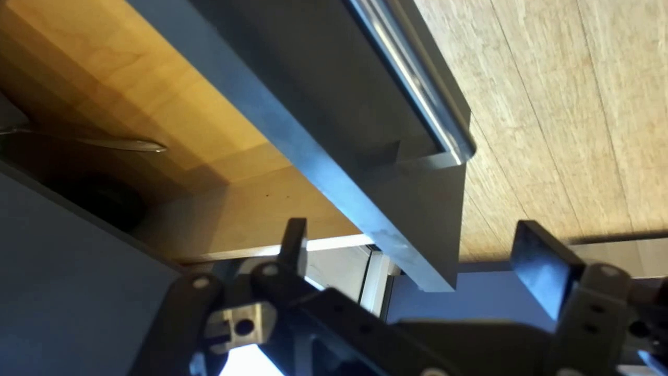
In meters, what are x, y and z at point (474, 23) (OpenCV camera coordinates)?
(0.293, -0.352, 0.807)

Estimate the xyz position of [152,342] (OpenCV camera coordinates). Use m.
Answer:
(-0.041, 0.034, 0.086)

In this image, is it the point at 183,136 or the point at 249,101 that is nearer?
the point at 249,101

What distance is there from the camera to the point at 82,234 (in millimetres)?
265

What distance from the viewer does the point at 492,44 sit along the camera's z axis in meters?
0.834

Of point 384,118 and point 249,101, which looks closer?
point 249,101

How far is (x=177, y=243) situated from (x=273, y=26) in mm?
333

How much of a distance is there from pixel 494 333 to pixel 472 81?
0.928 metres

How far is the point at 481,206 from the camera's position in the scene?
1.297 metres

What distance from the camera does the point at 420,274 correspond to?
210 mm

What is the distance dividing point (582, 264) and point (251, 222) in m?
0.272

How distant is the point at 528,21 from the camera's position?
776mm

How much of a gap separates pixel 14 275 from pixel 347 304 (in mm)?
244

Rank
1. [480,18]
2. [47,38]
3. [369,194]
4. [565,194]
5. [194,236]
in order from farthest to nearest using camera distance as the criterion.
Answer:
[565,194] > [480,18] > [194,236] > [47,38] > [369,194]

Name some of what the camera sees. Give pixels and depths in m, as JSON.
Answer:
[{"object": "drawer box", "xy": [214, 130], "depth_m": 0.362}, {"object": "floor", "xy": [548, 130], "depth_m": 0.976}]

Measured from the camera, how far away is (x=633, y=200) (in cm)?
109.1

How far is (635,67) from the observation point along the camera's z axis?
2.602 ft

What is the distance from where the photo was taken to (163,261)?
0.307 meters
